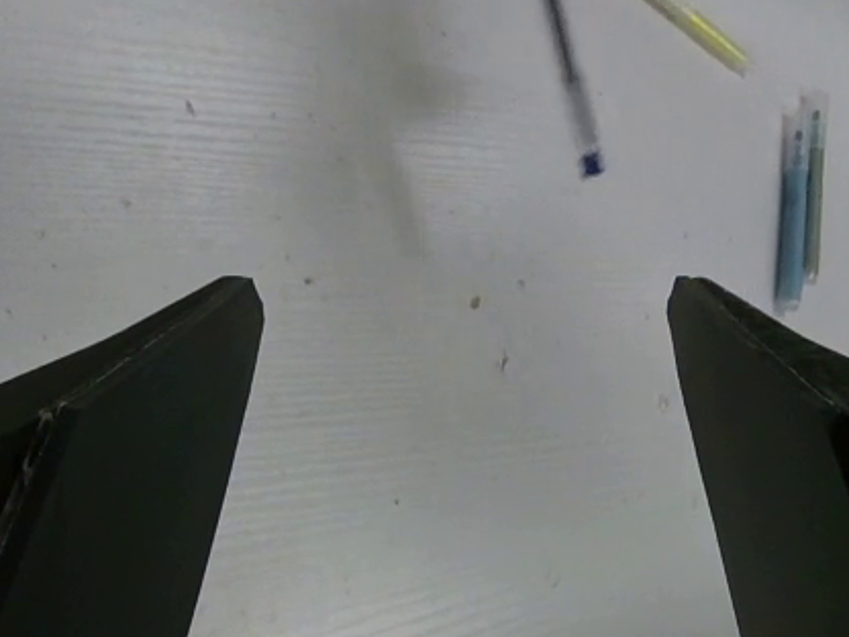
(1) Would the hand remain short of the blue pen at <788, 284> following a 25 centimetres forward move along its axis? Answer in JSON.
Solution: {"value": false}
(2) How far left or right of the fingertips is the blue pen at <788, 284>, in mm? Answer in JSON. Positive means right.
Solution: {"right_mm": 166}
